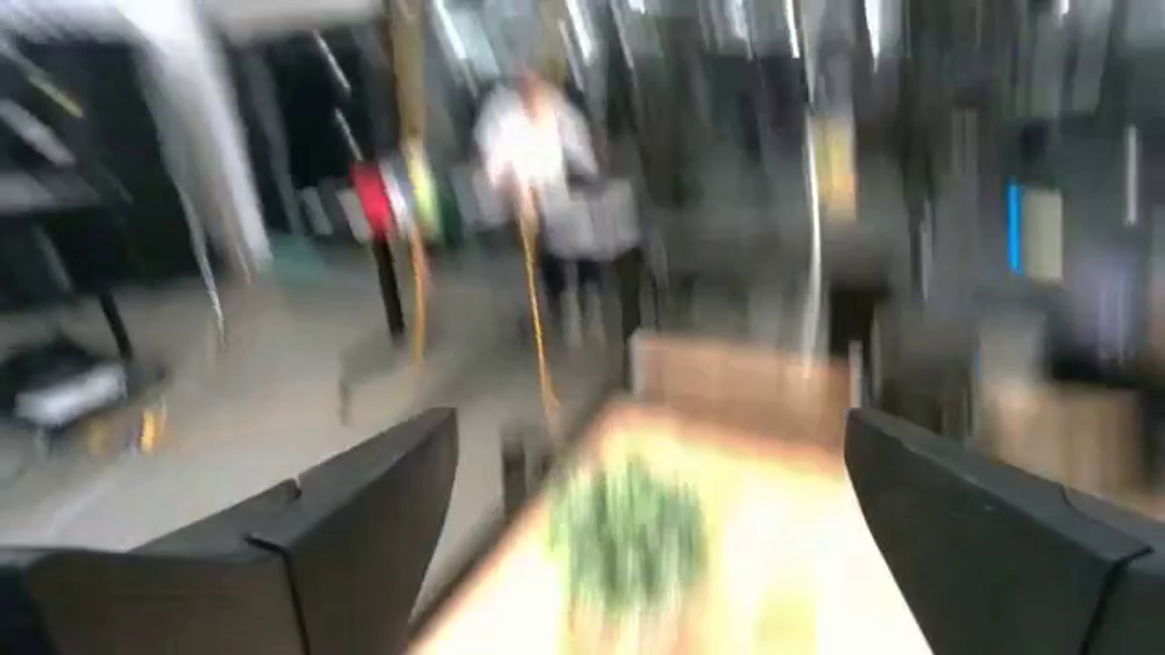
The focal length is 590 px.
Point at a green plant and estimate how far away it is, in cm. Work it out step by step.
Position in the image: (628, 517)
Opposite edges: (607, 470), (655, 608)
Size in pixels = sqrt((655 - 607)**2 + (608 - 470)**2) = 146 px
Actual size ~ 10.3 cm
Depth = focal length * actual size / size in pixels = 590 * 10.3 / 146 = 41.6 cm
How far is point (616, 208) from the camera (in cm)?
232.3
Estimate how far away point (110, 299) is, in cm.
326.8
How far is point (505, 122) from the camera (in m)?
2.524
